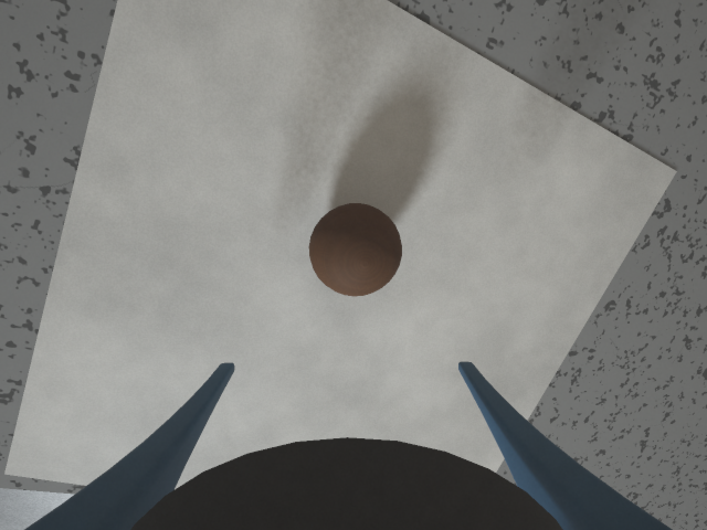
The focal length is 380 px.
<question>Compute the depth of the ball located at (355, 250) in camera coordinates. Give it in centimetres. Just the number.</question>
<answer>14.2</answer>
<question>Compute the depth of the surface at (42, 158) in camera coordinates. Give it in centimetres. Just the number.</question>
<answer>14.8</answer>
<question>Compute the depth of the surface at (408, 135) in camera coordinates. Give it in centimetres. Just the number.</question>
<answer>17.1</answer>
<question>Compute the depth of the surface at (605, 264) in camera coordinates. Give it in centimetres. Just the number.</question>
<answer>21.3</answer>
<question>Compute the depth of the surface at (66, 421) in camera coordinates. Give it in centimetres. Just the number.</question>
<answer>18.2</answer>
<question>Compute the depth of the surface at (315, 412) in camera coordinates. Give it in centimetres. Just the number.</question>
<answer>20.7</answer>
<question>Report the depth value at the surface at (48, 71). Give it in centimetres. Just the number.</question>
<answer>14.0</answer>
<question>Give me the range from the camera to the surface at (625, 115). Give it in centimetres. Just the number.</question>
<answer>18.9</answer>
